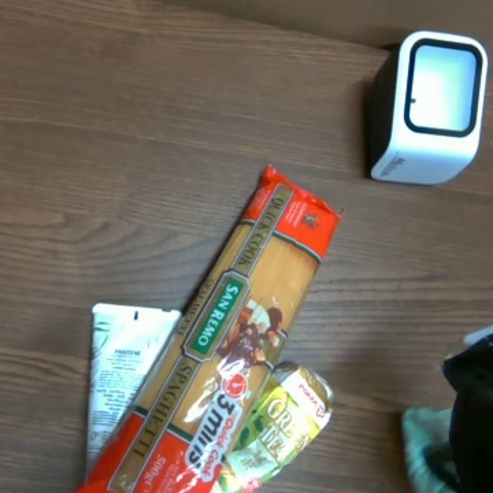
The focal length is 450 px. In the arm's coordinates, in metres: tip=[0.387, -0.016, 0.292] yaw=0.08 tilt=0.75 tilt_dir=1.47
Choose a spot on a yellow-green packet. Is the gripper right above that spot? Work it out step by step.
Yellow-green packet: at (289, 415)
Where the gripper would land: (156, 383)
Gap right in the picture ≈ 0.103 m
Gap up in the picture ≈ -0.024 m
Picture right, in the arm's axes = (cos(yaw), sin(yaw)) = (cos(0.08), sin(0.08)) = (0.997, 0.080)
Picture up, in the arm's axes = (-sin(yaw), cos(yaw)) = (-0.080, 0.997)
Move = gap right * picture right + gap up * picture up = 0.103 * (0.997, 0.080) + (-0.024) * (-0.080, 0.997) = (0.105, -0.016) m
Goal = tip + move = (0.387, -0.016) + (0.105, -0.016) = (0.492, -0.032) m
Length of the move = sqrt(0.105^2 + (-0.016)^2) = 0.106 m
Lined up (within 0.02 m)? 0.106 >= 0.02, so no
